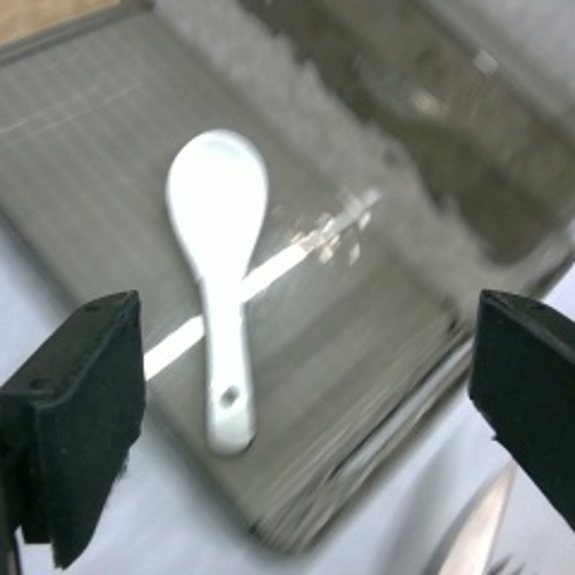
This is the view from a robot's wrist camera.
(1) Set the gripper width for the handle: how wide is it?
Solution: 1.5 cm.
(2) how far away is the handle from the camera in this shot
Solution: 20.3 cm.
(3) real length of the handle?
Solution: 6.9 cm.
(4) How far from the handle located at 231,391 is the spoon located at 216,183?
Solution: 9.1 cm.
